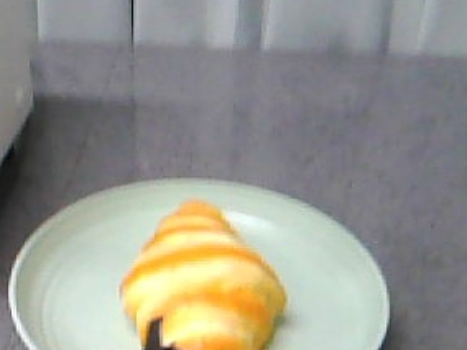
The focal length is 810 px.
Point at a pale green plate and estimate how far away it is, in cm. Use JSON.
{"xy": [68, 271], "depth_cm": 46.5}
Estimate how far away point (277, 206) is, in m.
0.495
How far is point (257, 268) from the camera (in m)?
0.404
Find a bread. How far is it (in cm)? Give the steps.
Pixel: (196, 280)
Opposite edges: (146, 245), (262, 347)
Apparent span = sqrt((262 - 146)^2 + (347 - 245)^2) = 154 px
Physical span: about 7.9 cm
Depth = focal length * physical span / apparent span = 810 * 7.9 / 154 = 41.6 cm
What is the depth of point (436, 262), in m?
0.485
